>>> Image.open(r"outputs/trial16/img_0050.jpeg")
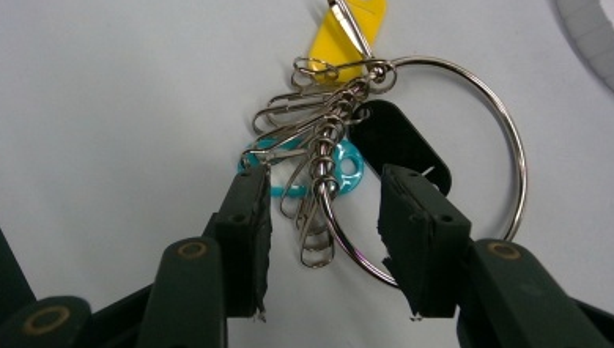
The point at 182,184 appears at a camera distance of 5.1 inches.
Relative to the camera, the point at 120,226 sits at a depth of 5.0 inches.
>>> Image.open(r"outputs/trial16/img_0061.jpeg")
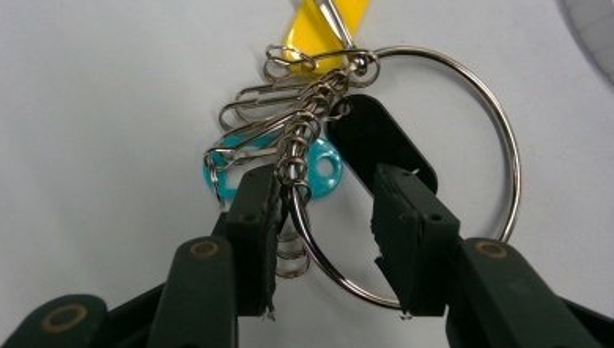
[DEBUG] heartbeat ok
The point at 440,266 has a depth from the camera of 2.8 inches.
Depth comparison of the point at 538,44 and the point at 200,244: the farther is the point at 538,44.
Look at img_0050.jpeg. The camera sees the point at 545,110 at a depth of 5.7 inches.
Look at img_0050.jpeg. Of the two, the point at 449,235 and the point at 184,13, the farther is the point at 184,13.
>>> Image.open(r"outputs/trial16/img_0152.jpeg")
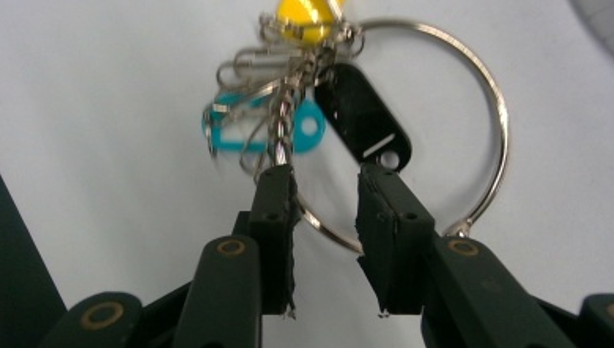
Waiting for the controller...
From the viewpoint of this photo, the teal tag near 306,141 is 5.3 inches away.
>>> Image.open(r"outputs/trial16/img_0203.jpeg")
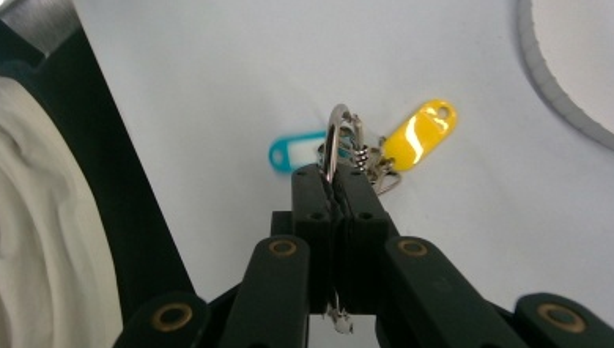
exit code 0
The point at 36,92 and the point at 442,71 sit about 15.3 inches from each other.
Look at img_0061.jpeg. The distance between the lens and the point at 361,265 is 4.9 inches.
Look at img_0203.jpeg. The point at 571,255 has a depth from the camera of 7.2 inches.
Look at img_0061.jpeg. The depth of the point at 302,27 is 4.7 inches.
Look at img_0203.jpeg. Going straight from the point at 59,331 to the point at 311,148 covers 9.8 inches.
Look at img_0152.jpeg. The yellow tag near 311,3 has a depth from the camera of 5.1 inches.
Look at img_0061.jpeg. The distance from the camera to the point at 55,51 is 4.6 inches.
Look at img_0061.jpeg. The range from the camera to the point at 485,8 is 5.2 inches.
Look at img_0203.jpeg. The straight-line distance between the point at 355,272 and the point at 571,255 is 6.4 inches.
